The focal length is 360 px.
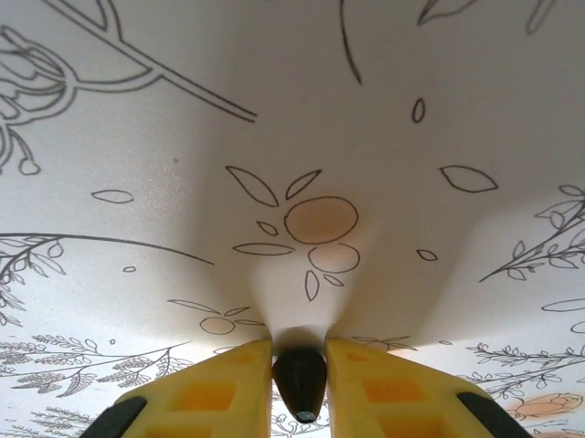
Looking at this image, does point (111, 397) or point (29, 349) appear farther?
point (111, 397)

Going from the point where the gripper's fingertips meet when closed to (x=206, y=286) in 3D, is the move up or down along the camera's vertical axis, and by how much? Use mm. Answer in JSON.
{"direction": "up", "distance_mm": 21}

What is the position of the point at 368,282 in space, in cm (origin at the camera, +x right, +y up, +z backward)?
(1.5, -1.3, -7.3)

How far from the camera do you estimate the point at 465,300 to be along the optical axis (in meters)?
0.076

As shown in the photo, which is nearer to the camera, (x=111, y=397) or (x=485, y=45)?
(x=485, y=45)

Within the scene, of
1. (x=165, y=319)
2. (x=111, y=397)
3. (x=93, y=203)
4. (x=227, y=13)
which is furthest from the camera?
(x=111, y=397)

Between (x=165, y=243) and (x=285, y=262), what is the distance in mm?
23

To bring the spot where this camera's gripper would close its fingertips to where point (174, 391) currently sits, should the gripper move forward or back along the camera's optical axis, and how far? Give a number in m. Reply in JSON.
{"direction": "back", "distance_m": 0.028}

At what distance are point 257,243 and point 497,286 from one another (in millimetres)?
49

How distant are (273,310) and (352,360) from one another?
20 mm

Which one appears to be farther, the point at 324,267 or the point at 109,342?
the point at 109,342

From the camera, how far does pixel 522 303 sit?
7.5 centimetres

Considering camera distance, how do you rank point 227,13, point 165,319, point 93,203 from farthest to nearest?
point 165,319 > point 93,203 > point 227,13

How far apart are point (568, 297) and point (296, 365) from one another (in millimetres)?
62

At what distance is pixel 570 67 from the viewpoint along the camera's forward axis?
0.141 feet

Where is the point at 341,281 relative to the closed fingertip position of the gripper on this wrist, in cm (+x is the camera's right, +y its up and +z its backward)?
(0.8, 2.3, 2.0)

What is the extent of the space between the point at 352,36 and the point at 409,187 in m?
0.025

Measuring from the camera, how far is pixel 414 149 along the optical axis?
0.052 m

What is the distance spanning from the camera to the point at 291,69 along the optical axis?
45mm

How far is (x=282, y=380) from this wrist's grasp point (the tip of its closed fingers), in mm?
8

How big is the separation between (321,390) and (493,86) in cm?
7.6

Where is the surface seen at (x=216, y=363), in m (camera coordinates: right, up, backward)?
(-0.017, -0.031, -0.076)

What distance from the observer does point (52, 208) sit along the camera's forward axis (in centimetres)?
6.3

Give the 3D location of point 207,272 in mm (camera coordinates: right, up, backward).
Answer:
(-18, -11, -73)

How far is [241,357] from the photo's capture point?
7.9 cm

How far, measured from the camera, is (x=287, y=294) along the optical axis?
0.251 feet

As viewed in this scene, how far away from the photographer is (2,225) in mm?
66
